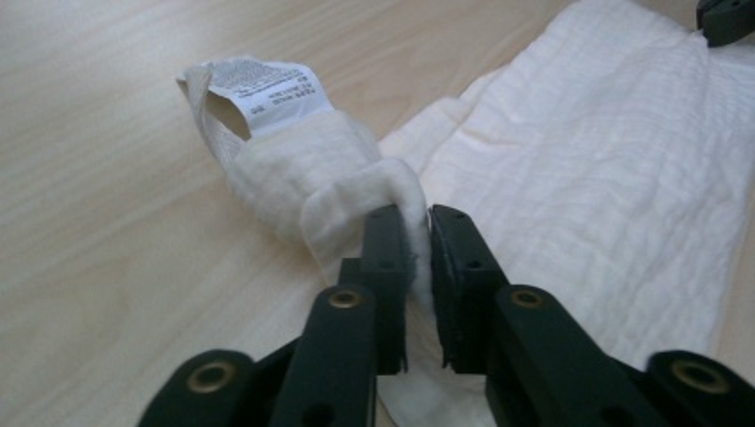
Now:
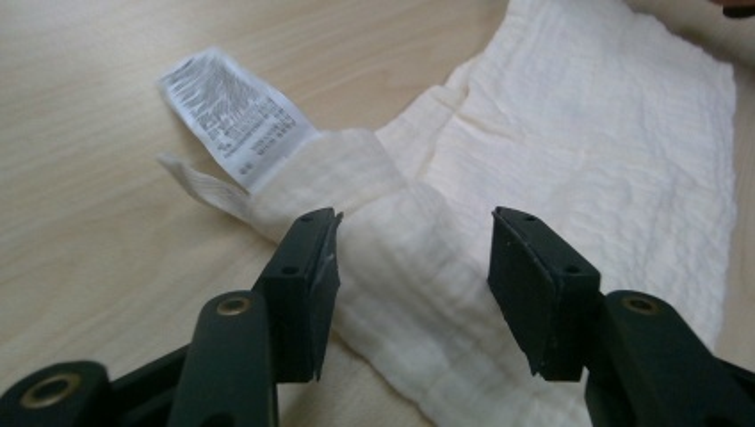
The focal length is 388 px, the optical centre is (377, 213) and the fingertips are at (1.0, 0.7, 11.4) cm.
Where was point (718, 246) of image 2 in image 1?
[720, 270]
